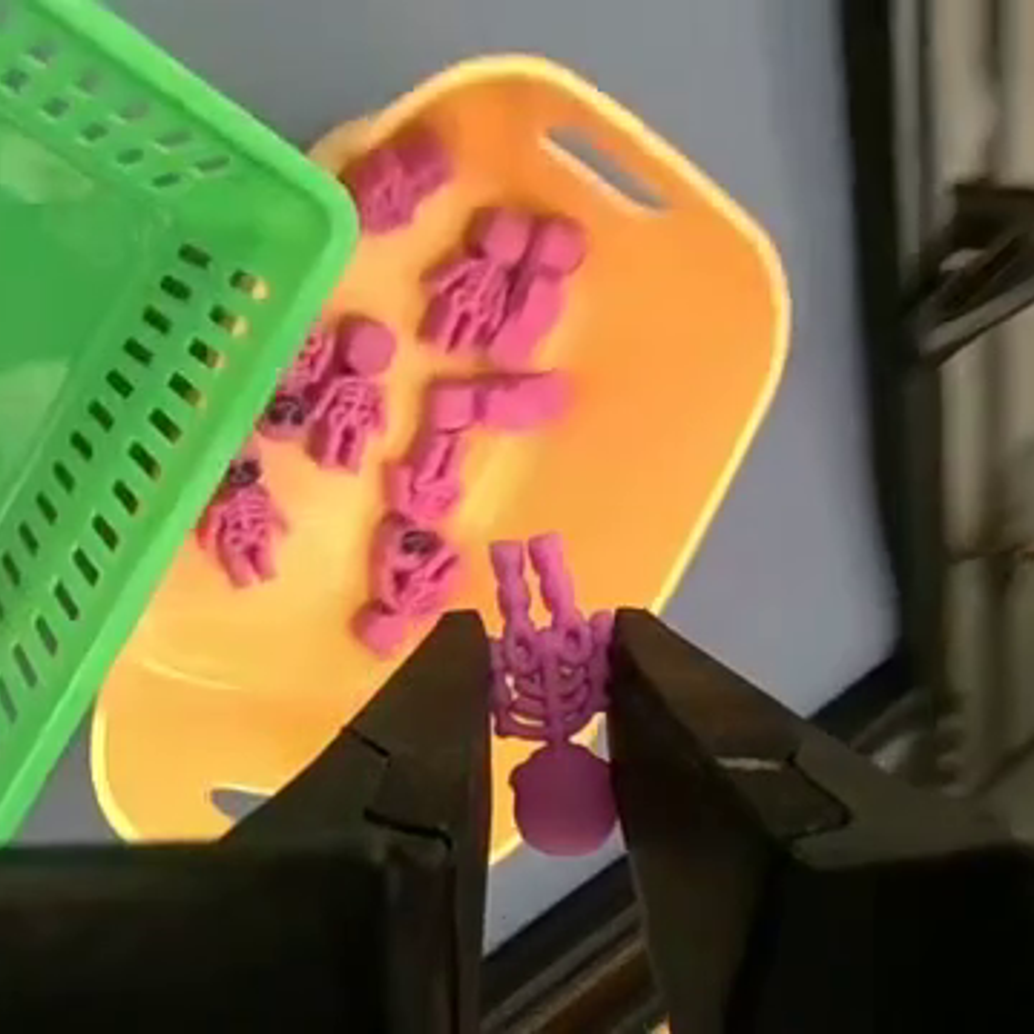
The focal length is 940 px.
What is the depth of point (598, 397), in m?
0.229
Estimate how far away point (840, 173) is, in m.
0.266
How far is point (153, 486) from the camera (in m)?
0.154
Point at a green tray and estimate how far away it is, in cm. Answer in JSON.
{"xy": [35, 288], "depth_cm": 17.6}
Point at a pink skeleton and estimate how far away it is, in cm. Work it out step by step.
Location: (239, 527)
Endpoints: (201, 541), (277, 507)
Apparent size = √((277 − 201)² + (541 − 507)²) = 83 px
Physical size ≈ 1.8 cm
Distance from the camera = focal length × physical size ÷ apparent size = 940 × 1.8 ÷ 83 = 20.4 cm
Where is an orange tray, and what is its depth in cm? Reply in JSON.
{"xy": [245, 673], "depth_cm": 22.3}
